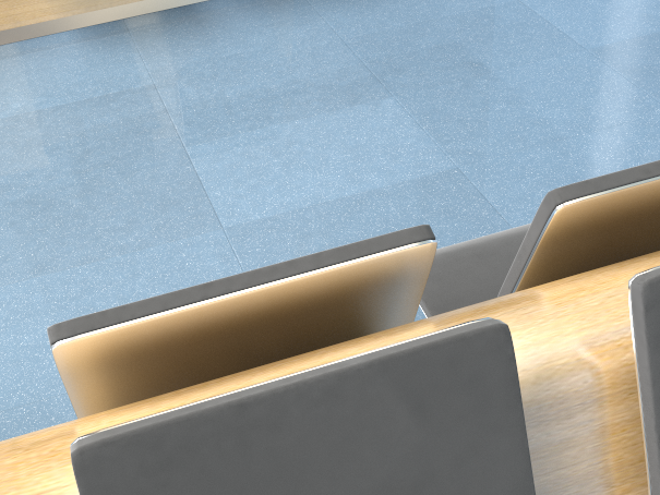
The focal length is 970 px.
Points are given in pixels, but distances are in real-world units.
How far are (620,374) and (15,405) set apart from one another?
1.54 metres

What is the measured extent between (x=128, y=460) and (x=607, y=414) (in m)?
0.60

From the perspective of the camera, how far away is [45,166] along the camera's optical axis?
311 centimetres

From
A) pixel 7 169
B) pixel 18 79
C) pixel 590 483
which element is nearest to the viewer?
pixel 590 483

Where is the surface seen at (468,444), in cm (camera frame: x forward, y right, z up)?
(109, 15, -22)

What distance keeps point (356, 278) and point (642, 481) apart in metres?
0.45

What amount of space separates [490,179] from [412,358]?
191cm

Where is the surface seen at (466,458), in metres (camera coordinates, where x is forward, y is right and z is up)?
(1.09, 0.15, -0.24)

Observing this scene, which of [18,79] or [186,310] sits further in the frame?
[18,79]

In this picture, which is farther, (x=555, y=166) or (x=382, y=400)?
(x=555, y=166)

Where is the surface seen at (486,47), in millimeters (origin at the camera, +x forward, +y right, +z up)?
(3563, 564, 727)

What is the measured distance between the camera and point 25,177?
10.1 feet

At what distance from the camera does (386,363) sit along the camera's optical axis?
104 centimetres

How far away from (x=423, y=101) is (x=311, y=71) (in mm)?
470

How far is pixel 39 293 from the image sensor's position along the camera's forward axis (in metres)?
2.59

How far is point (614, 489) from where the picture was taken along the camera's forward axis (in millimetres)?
1252

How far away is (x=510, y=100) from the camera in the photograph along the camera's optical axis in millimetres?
3243

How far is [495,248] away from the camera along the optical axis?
1959 mm

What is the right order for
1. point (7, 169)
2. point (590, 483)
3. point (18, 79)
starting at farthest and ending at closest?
1. point (18, 79)
2. point (7, 169)
3. point (590, 483)

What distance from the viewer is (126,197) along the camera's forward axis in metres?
2.93

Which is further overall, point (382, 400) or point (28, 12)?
point (28, 12)

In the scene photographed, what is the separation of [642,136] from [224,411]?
7.67 feet

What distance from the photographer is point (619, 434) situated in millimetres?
1232
